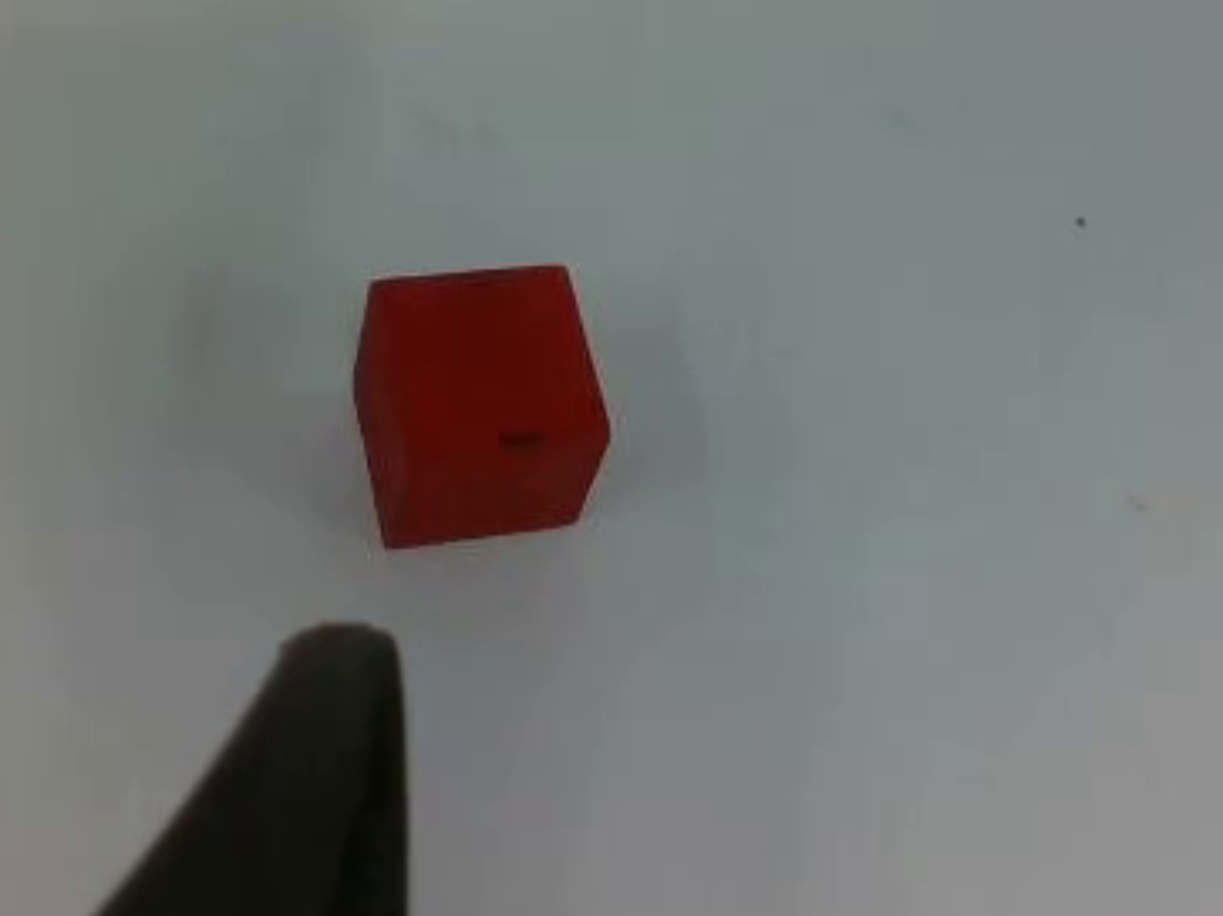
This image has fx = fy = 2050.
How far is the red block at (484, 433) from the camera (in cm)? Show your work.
Physical span ≈ 6.7 cm
Endpoints: (464, 274), (498, 538)
Span in pixels = √((498 - 464)² + (538 - 274)²) = 266 px
Distance = focal length × physical span / span in pixels = 2050 × 6.7 / 266 = 51.6 cm
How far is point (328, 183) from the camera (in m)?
0.573
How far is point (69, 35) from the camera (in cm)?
59.1
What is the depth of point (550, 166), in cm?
58.9
